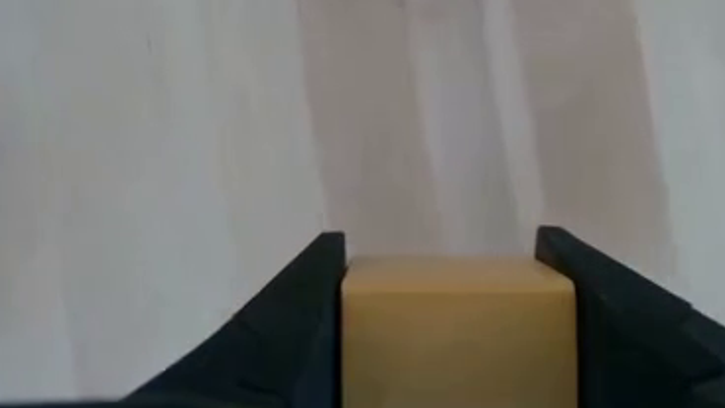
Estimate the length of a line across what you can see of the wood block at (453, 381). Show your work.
Real span ~ 3.0 cm
Edges: (343, 381), (576, 381)
Span in pixels = 576 - 343 = 233 px
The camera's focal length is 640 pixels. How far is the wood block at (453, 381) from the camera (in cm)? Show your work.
Depth = focal length * real span / span in pixels = 640 * 3.0 / 233 = 8.2 cm
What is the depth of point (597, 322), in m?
0.079
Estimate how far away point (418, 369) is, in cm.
8.2
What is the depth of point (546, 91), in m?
0.265
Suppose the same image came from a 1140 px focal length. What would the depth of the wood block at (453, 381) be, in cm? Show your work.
Depth = focal length * real span / span in pixels = 1140 * 3.0 / 233 = 14.7 cm
